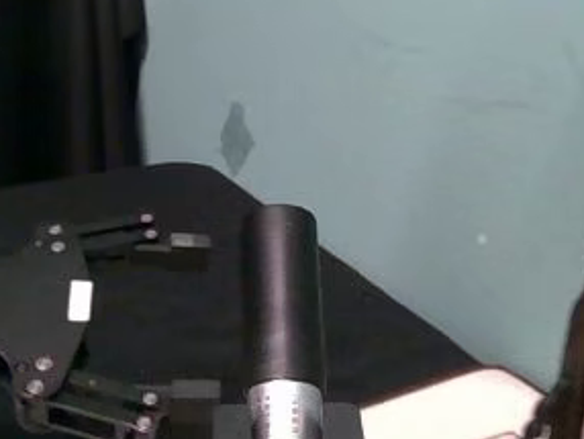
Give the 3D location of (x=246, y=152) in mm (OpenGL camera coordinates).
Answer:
(-44, 65, -769)

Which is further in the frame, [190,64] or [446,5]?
[190,64]

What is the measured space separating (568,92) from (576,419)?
187 millimetres

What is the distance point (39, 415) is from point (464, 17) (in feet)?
1.113

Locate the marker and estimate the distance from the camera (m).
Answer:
[284, 299], 0.172 m

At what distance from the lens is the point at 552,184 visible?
458 millimetres

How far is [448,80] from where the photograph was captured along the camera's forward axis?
513 millimetres

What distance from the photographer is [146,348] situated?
0.523m

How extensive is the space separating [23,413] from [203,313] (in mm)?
272

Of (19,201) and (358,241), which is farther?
(19,201)

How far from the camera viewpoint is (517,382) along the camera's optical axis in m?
0.499

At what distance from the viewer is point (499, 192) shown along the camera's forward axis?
49.3cm

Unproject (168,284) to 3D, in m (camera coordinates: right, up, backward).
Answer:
(-0.093, -0.048, -0.601)

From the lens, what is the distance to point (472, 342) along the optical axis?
540 mm

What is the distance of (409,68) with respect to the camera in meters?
0.544

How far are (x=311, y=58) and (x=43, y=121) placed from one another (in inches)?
17.23

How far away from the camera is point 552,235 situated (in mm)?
465
